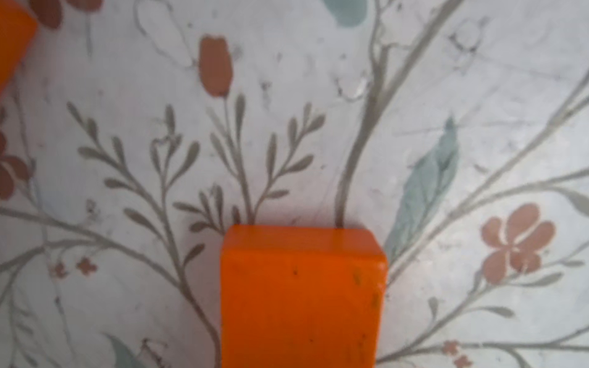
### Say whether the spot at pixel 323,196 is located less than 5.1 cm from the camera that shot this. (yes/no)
No

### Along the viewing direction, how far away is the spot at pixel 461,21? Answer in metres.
Approximately 0.071 m.

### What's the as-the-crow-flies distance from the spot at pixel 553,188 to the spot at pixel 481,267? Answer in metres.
Around 0.018 m, point to point.

